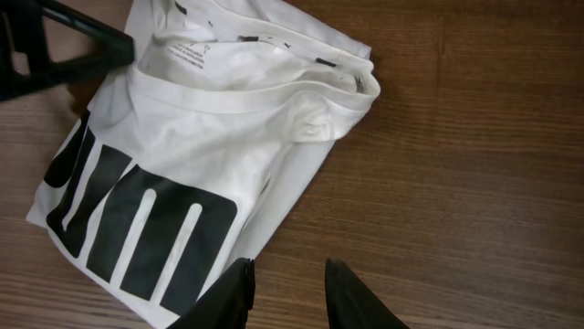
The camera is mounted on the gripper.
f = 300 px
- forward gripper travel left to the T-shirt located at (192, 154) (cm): 12
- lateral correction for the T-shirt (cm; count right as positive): -7
